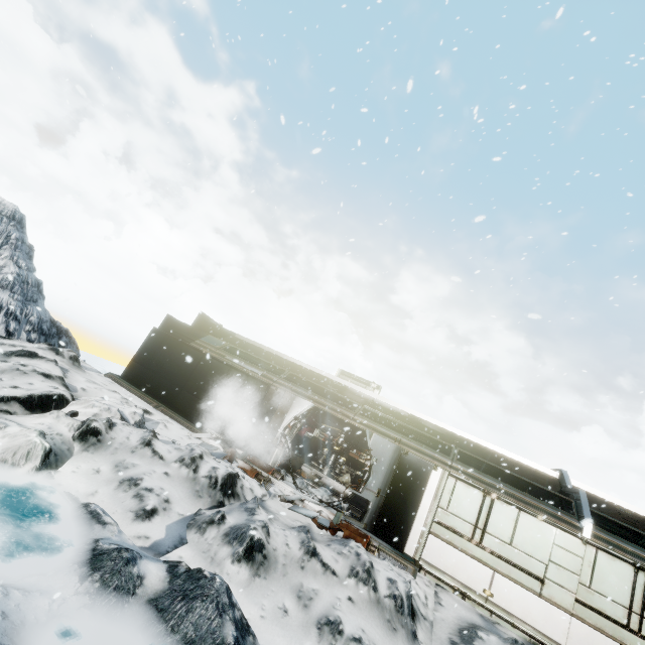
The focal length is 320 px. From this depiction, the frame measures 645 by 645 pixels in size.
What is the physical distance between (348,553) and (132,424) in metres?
6.98

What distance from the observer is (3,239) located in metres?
13.5

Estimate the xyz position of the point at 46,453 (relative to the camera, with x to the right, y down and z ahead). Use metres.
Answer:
(-5.68, 2.69, 6.64)

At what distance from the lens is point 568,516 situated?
9414 mm

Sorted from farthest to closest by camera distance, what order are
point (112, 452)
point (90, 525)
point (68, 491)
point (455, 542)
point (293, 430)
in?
point (293, 430), point (455, 542), point (112, 452), point (68, 491), point (90, 525)

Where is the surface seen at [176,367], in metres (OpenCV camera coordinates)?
(-6.59, 2.03, 14.59)

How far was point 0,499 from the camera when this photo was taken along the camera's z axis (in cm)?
567

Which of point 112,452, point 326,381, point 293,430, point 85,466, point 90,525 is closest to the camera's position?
point 90,525

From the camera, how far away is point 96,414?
8.77 meters

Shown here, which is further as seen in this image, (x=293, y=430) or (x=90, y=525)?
(x=293, y=430)

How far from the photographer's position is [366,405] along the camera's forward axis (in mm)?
12828

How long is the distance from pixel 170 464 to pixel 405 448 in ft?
23.9

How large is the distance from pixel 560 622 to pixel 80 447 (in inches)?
496

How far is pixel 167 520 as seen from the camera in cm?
661

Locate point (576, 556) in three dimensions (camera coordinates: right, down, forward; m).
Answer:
(6.75, 6.22, 8.55)

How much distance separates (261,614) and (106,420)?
231 inches

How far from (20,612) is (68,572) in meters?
0.91

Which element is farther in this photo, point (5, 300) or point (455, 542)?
point (5, 300)

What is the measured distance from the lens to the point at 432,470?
10391 mm

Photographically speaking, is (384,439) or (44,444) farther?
(384,439)

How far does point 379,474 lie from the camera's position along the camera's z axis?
34.1 ft

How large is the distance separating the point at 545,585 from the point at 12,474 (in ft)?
41.6

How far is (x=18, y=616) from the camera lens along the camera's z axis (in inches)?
144
